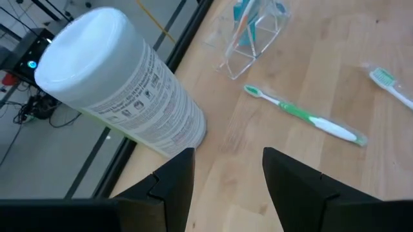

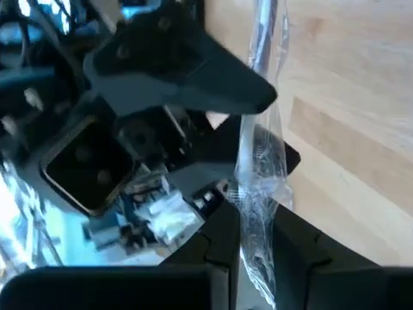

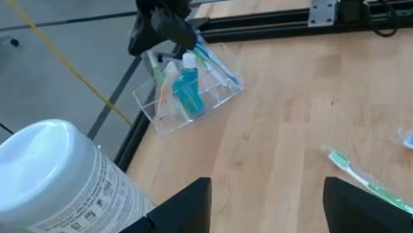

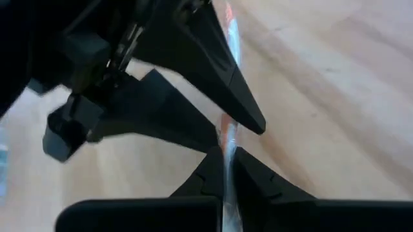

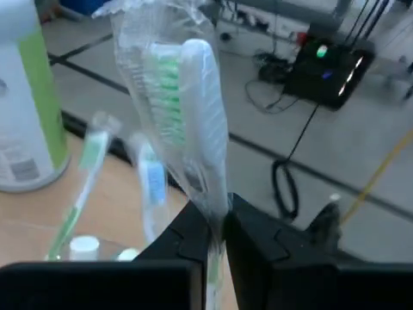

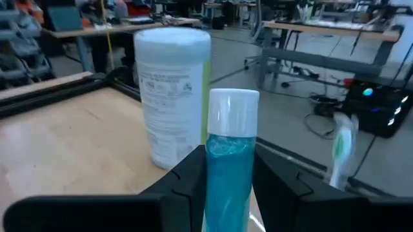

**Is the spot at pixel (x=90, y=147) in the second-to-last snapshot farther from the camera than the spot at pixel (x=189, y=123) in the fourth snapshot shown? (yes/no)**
yes

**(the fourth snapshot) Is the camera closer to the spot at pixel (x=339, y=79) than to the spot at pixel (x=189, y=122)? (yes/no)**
no

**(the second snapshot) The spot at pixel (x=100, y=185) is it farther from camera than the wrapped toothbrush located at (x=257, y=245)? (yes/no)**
yes

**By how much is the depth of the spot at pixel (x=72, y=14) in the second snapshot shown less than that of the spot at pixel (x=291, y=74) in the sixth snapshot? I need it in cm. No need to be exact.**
242 cm

